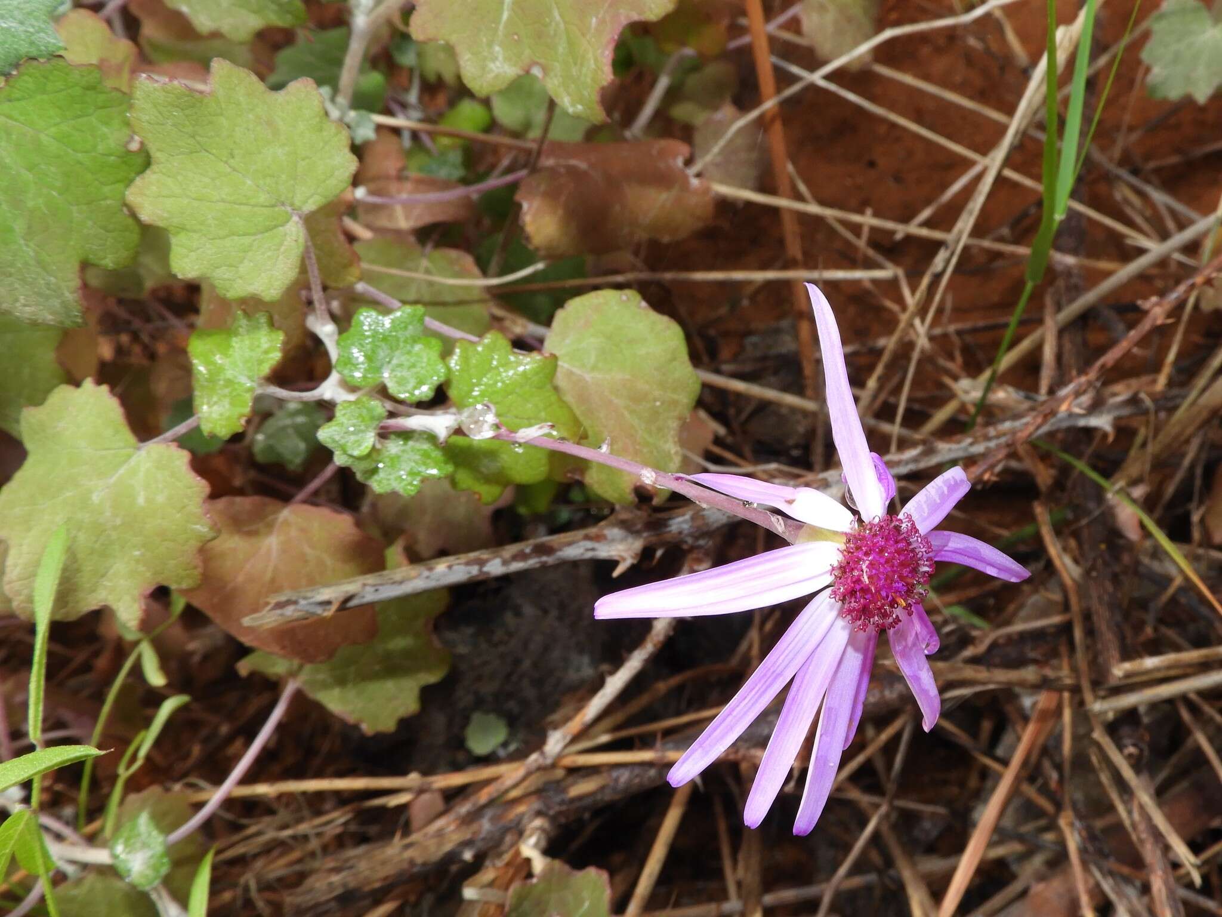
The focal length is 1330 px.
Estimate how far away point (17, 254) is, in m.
0.130
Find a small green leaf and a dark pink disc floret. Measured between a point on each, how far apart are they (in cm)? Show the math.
Small green leaf: at (237, 176), depth ≈ 12.7 cm
Dark pink disc floret: at (882, 572), depth ≈ 11.1 cm
Gap across the image ≈ 6.9 cm
Depth gap = 12.7 − 11.1 = 1.6 cm
Straight-line distance = √(gap across the image² + depth gap²) = √(6.9² + 1.6²) = 7.1 cm
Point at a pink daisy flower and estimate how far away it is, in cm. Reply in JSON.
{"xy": [838, 612], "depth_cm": 11.5}
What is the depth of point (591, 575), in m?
0.179
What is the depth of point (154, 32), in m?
0.169
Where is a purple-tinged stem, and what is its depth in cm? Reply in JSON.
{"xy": [669, 482], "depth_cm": 11.1}
